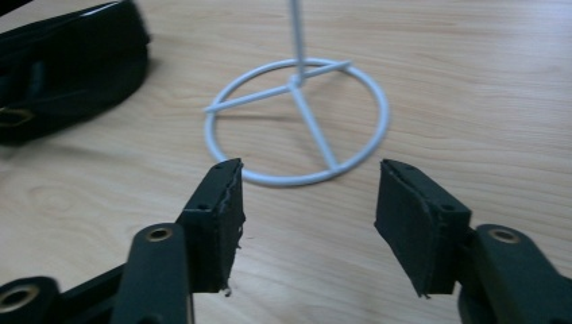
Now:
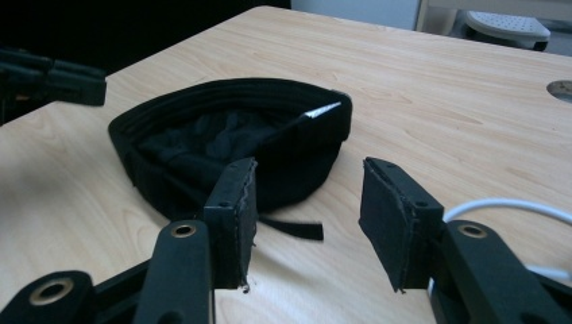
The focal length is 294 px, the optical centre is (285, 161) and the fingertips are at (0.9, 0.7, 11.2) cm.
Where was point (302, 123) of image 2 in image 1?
[74, 21]
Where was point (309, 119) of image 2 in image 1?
[81, 17]
